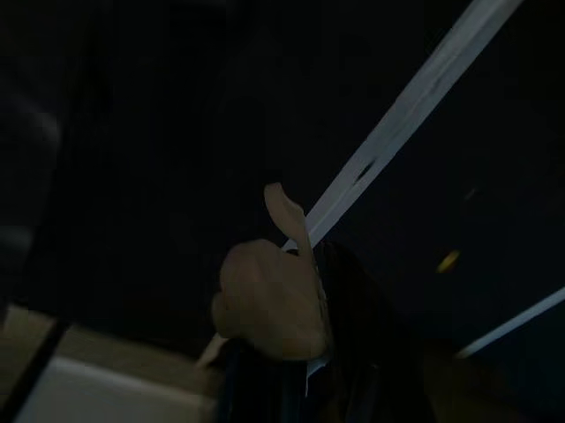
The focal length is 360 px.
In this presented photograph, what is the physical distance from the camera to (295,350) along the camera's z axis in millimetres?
68

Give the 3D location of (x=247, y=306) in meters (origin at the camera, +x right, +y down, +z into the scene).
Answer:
(-0.007, 0.019, 0.070)

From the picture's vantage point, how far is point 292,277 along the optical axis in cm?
7.7

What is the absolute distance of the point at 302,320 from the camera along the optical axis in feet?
0.230

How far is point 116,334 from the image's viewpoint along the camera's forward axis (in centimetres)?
83.5

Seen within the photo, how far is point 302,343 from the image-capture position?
0.068 metres

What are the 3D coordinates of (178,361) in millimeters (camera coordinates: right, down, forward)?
(-248, 367, 847)

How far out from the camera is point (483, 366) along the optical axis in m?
0.833

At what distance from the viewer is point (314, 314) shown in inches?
2.84

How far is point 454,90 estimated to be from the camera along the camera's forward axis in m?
0.470

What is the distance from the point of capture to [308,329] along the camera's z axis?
0.069m

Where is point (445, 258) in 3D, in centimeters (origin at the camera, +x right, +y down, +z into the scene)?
(28.3, 8.9, 62.3)
